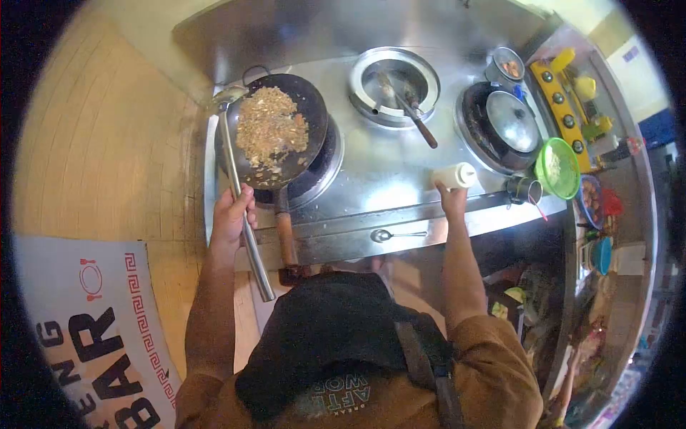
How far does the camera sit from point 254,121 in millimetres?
591

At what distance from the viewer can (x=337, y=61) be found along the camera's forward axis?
2.375 ft

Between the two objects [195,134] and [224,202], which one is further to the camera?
[195,134]

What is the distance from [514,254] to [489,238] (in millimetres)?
175

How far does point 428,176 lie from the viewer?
2.156 feet

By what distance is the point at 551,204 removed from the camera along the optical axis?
0.532m

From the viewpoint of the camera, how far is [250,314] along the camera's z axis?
1.115m

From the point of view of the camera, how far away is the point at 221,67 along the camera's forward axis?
711 millimetres

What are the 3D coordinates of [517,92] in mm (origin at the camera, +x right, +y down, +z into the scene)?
(731, -519, 634)

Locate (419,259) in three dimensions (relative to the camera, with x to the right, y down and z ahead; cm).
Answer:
(42.6, 28.7, 125.4)

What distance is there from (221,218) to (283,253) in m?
0.184

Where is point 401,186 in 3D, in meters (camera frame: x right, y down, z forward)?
(0.162, -0.078, 0.660)

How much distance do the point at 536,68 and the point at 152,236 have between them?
64.86 inches

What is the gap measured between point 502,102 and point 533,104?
12.41 inches

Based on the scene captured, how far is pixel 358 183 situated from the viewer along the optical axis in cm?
65.1

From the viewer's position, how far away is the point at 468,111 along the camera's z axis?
0.608 metres

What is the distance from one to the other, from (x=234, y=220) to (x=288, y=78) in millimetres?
476

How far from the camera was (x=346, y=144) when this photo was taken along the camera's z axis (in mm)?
674

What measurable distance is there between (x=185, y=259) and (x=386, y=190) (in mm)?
801
